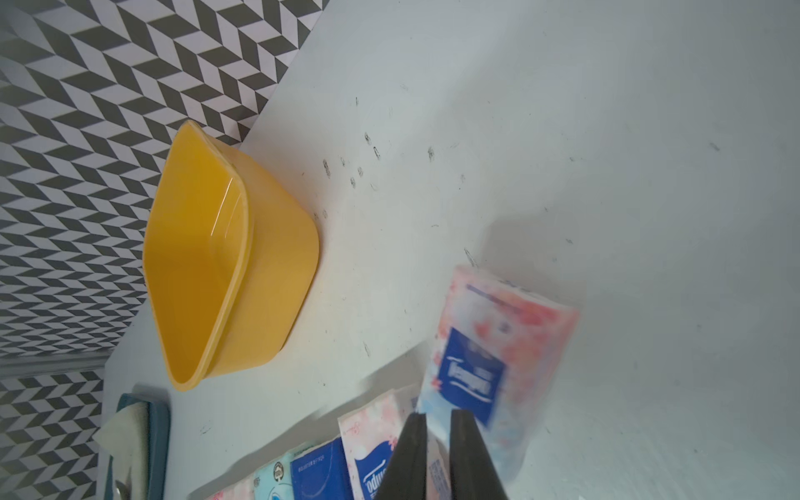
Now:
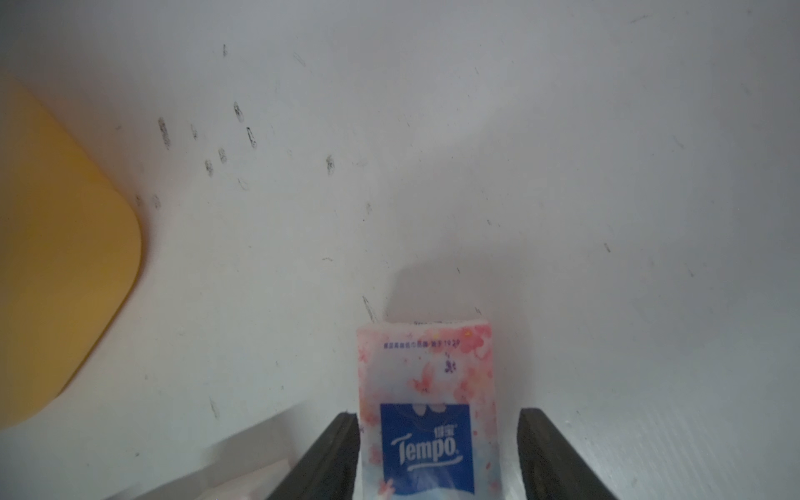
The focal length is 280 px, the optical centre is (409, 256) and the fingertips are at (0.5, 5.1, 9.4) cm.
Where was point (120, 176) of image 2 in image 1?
[305, 203]
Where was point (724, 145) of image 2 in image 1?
out of view
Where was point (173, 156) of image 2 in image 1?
[332, 182]
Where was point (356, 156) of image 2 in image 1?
[450, 141]
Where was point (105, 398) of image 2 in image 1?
[304, 347]
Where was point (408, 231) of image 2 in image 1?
[499, 186]
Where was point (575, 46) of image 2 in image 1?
out of view
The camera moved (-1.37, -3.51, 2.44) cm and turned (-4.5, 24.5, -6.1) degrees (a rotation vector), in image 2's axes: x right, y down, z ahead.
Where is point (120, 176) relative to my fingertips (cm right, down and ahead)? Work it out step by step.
Same point in image 1: (305, 203)
Lens distortion: small
With the camera's turn undone = (305, 203) rotated by (4.5, -24.5, 6.1) degrees = (136, 136)
Shift in y = 136 − 176 = -40 px
Pixels from centre = 136 − 256 = -120 px
Depth = (focal length × move down − pixels from centre × move ahead) / shift = (280 × (-3.51) − (-120) × 2.44) / (-40) = (-982.8 − (-292.8)) / (-40) = -690 / (-40) = 17.2 cm
Right of the camera ≈ -17.8 cm
Down from the camera ≈ -4.6 cm
Offset = (right, down, depth) − fingertips = (-17.8, -4.6, 17.2) − (0.5, 5.1, 9.4) = (-18.3, -9.7, 7.8) cm
Would the fingertips close on that exact spot? no
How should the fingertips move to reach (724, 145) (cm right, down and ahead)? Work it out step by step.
Same point in image 1: out of view, so can't triangulate
Depth ≈ 11.5 cm
Right of the camera ≈ 13.0 cm
Down from the camera ≈ -4.3 cm
Offset = (right, down, depth) − fingertips = (13.0, -4.3, 11.5) − (0.5, 5.1, 9.4) = (12.5, -9.4, 2.1) cm
Would the fingertips close on that exact spot? no
